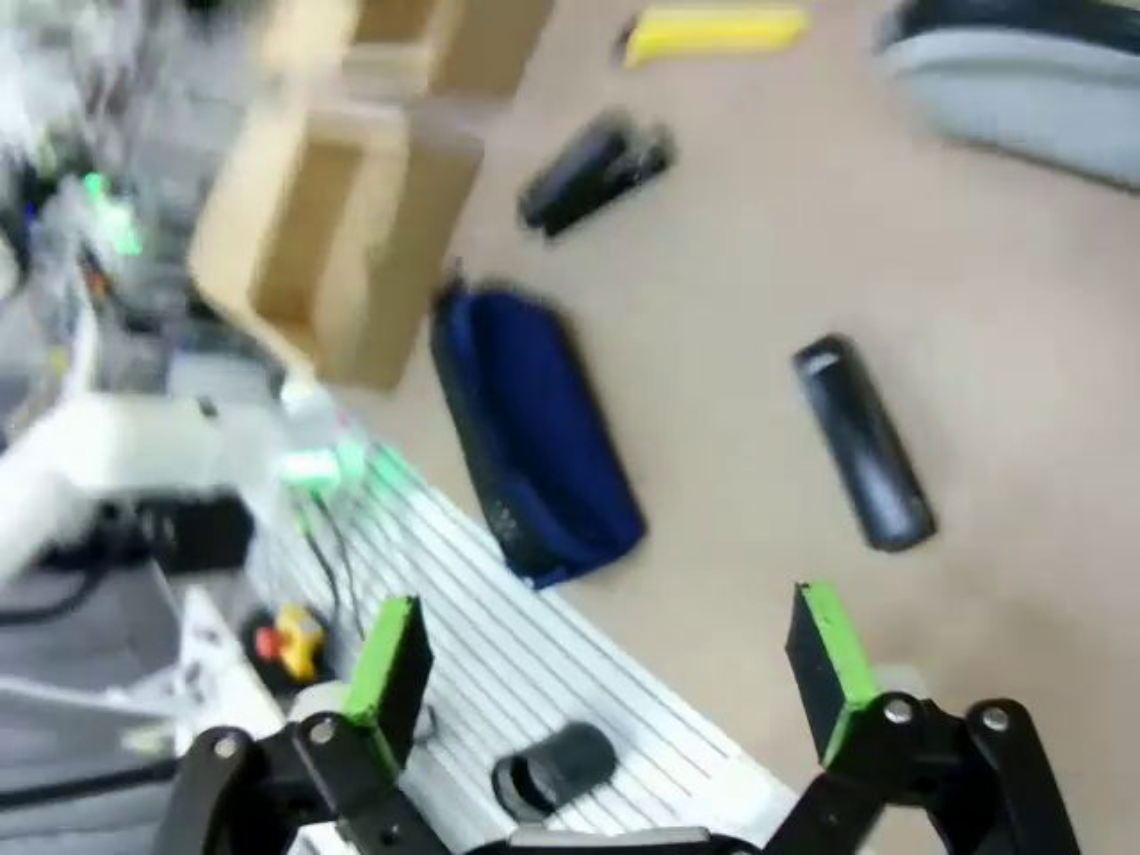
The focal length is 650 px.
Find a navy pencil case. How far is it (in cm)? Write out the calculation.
Position in the image: (535, 439)
Endpoints: (475, 289), (587, 574)
Size in pixels = sqrt((587 - 475)^2 + (574 - 289)^2) = 306 px
Physical size: about 20.0 cm
Distance = focal length * physical size / size in pixels = 650 * 20.0 / 306 = 42.5 cm
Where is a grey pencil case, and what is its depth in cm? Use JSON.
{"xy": [1023, 91], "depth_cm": 22.9}
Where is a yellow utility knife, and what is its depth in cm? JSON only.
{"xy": [713, 31], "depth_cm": 38.3}
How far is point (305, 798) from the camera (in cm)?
9.4
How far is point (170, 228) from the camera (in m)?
1.870
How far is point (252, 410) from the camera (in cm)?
78.9
